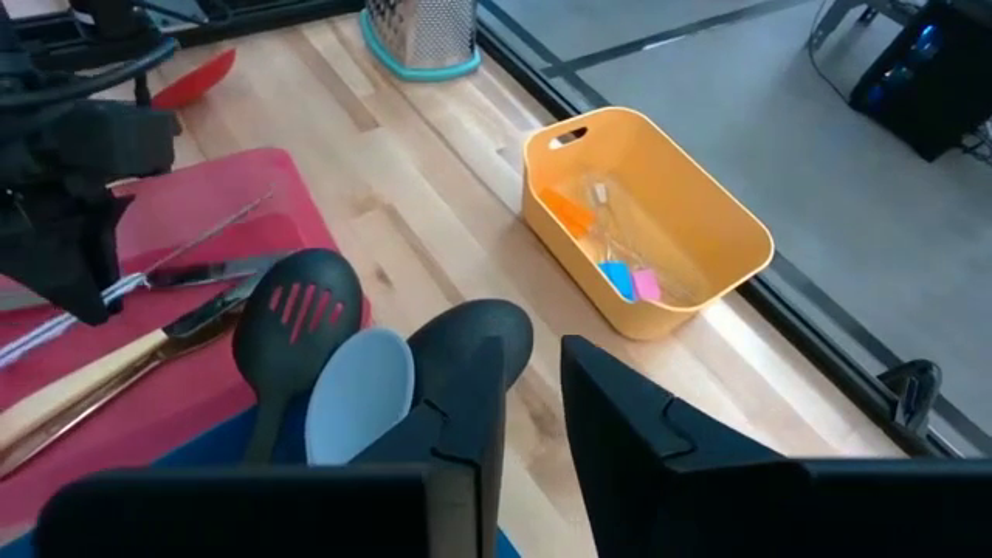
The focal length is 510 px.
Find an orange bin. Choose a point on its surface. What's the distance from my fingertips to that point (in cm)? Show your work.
Where the fingertips would meet: pixel (544, 364), depth: about 10.9 cm
Orange bin: pixel (729, 233), depth: about 44.1 cm
Ahead = object depth - fingertip depth = 44.1 - 10.9 = 33.2 cm
Right of the fingertips: about 19.5 cm
Down from the fingertips: about -5.8 cm
Straight-line distance = sqrt(ahead^2 + right^2 + down^2) = sqrt(33.2^2 + 19.5^2 + (-5.8)^2) = 38.9 cm
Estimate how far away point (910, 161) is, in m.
2.17
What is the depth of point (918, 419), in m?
0.40
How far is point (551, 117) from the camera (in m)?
0.58
